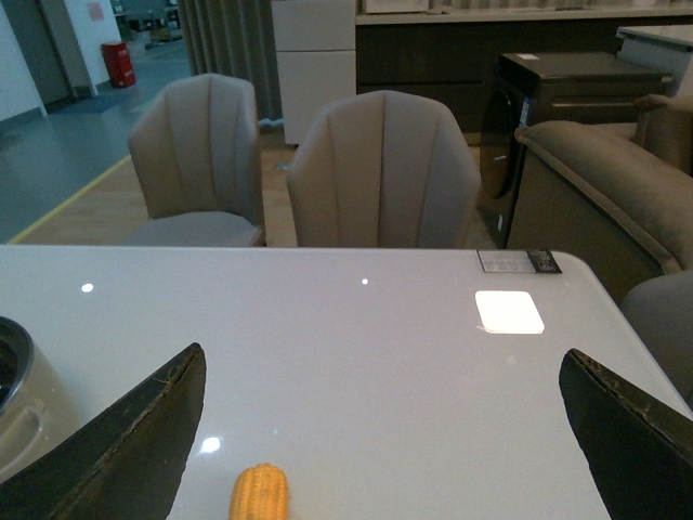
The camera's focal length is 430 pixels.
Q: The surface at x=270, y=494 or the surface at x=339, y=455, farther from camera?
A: The surface at x=339, y=455
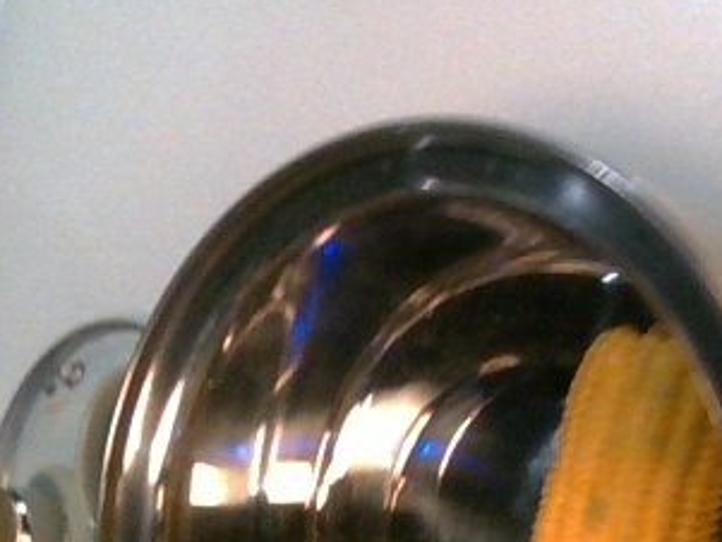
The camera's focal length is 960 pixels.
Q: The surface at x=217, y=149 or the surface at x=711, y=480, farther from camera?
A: The surface at x=217, y=149
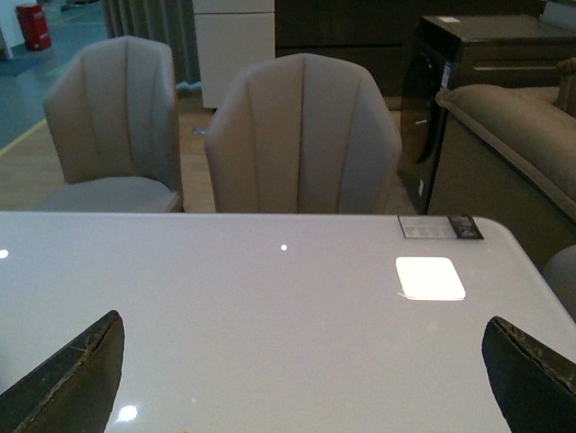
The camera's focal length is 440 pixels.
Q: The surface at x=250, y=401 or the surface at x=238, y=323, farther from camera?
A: The surface at x=238, y=323
